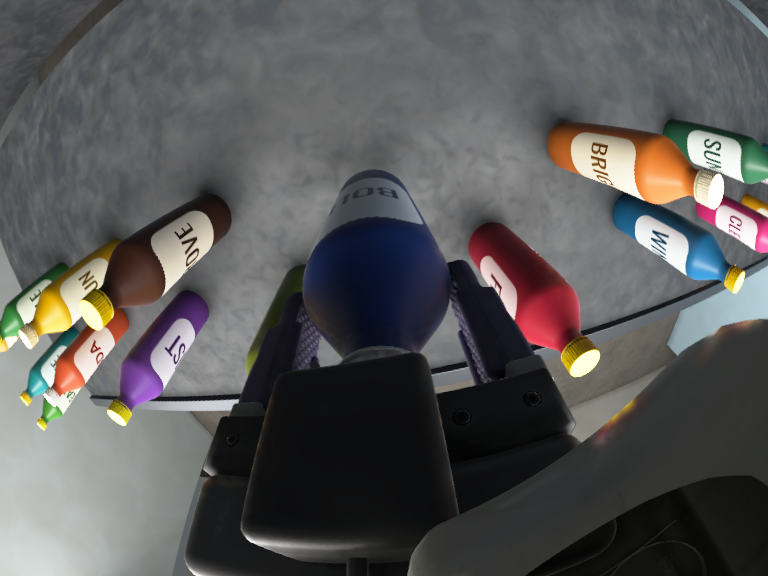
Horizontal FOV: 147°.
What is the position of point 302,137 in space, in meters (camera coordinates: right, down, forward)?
(-0.106, -0.195, 0.345)

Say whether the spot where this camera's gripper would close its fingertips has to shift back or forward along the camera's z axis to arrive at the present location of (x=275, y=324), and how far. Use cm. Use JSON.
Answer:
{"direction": "forward", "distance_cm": 14.8}

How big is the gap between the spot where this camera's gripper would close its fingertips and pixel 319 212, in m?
0.279

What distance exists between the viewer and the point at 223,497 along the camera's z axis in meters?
0.052

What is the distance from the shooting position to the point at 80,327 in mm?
491

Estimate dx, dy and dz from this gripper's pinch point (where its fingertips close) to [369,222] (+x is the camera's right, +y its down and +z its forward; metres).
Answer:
(-0.004, -0.034, -0.031)

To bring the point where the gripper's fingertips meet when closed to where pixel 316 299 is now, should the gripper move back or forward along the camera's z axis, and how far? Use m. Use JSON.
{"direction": "back", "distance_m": 0.035}

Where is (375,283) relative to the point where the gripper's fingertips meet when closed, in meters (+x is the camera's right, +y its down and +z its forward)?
(-0.001, -0.007, -0.048)

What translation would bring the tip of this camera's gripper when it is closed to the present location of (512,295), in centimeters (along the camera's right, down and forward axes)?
(13.3, 0.2, 12.7)

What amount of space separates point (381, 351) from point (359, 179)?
187 mm

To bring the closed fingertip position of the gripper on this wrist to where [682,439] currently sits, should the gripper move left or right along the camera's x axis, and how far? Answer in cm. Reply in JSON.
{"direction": "right", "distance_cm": 2.0}

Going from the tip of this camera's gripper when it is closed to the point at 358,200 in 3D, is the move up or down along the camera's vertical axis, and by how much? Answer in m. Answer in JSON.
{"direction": "up", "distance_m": 0.055}

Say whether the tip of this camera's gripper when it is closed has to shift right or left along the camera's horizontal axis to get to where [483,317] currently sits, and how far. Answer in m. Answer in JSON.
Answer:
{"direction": "right", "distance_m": 0.039}

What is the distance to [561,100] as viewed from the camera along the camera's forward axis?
0.317 meters

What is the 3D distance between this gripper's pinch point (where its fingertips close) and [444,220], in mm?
287

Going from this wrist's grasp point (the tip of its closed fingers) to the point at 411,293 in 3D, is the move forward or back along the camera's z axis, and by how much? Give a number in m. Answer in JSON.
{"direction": "back", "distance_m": 0.046}

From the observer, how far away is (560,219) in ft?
1.352

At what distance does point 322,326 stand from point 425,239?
58mm

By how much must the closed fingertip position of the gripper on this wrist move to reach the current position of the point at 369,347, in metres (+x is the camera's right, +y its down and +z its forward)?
(-0.002, 0.012, -0.070)

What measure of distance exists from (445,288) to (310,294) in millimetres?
60
